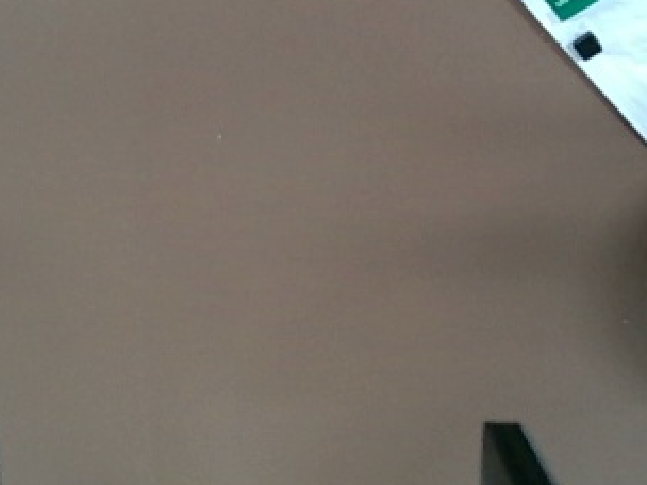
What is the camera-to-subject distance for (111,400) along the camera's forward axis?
0.612 m

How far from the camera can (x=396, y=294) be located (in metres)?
0.591

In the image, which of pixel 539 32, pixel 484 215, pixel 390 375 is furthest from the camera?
pixel 390 375

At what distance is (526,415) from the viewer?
24.95 inches

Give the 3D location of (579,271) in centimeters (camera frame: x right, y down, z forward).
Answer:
(18.1, 1.9, 59.2)

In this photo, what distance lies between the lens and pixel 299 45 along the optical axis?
522 mm

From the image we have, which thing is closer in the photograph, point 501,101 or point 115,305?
point 501,101

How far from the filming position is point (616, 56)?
531mm

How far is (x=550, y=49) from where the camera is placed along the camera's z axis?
1.744 ft

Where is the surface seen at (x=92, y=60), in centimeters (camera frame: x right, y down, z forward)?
(-14.9, -11.8, 51.9)

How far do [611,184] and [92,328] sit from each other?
0.375 metres

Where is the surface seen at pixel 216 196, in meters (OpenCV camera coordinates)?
(-0.073, -0.032, 0.557)

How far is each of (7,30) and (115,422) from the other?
0.291 metres

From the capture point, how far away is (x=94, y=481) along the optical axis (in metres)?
0.636

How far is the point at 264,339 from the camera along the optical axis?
59.9cm

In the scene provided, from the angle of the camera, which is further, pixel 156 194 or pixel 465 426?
pixel 465 426

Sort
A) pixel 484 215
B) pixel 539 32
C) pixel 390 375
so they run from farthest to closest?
1. pixel 390 375
2. pixel 484 215
3. pixel 539 32

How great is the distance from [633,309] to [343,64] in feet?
0.905

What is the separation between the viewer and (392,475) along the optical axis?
647 millimetres

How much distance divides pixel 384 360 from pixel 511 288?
0.105 metres

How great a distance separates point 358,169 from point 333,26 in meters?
0.098

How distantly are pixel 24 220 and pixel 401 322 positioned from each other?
27.1 cm

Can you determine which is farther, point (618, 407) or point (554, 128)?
point (618, 407)
